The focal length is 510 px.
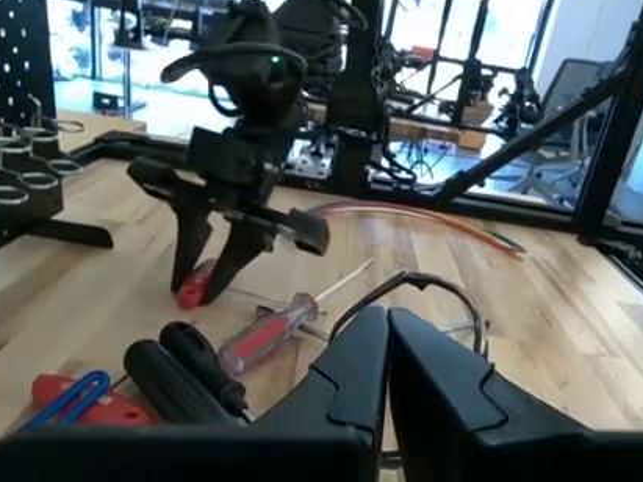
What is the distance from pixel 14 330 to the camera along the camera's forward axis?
34.2 cm

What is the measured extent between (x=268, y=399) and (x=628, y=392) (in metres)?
0.264

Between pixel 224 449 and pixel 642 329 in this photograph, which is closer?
pixel 224 449

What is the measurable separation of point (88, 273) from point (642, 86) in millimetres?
670

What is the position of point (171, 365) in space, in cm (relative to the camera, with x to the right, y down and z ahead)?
(-9.0, 7.5, 30.6)

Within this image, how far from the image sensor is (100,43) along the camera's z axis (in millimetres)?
3478

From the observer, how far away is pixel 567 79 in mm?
2953

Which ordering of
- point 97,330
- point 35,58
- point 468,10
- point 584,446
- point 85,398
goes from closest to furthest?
point 584,446, point 85,398, point 97,330, point 35,58, point 468,10

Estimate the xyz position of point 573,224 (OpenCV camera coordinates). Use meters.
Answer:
(0.353, -0.023, 0.697)

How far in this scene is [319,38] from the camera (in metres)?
0.457

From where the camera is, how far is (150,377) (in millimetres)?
294

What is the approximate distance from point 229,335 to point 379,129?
0.418 meters

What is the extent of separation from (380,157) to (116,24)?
3339 millimetres

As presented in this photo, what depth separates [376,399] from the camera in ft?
0.217

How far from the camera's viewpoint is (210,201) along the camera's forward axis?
40.4 cm

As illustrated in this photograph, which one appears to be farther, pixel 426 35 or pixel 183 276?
pixel 426 35

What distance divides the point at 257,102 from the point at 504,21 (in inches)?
142.38

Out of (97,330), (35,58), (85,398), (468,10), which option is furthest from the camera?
(468,10)

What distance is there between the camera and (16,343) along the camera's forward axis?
1.084 ft

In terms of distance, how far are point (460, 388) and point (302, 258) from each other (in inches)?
17.50

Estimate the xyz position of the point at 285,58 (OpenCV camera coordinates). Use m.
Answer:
(-0.027, -0.138, 0.387)

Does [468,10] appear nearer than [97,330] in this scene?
No

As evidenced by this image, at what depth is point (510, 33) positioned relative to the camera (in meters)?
3.486
